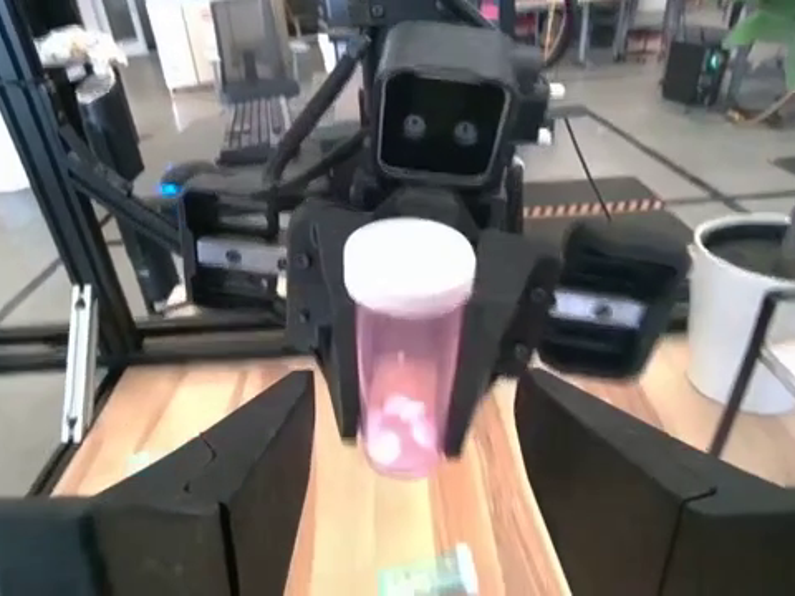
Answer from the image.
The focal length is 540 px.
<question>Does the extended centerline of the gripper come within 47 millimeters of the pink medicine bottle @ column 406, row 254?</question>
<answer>Yes.</answer>
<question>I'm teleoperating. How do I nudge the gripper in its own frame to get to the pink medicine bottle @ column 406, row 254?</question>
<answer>3 millimeters left; 27 millimeters up; 9 millimeters forward.</answer>
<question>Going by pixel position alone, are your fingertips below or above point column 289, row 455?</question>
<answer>Above.</answer>
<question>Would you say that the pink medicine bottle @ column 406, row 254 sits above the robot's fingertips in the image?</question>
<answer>Yes.</answer>
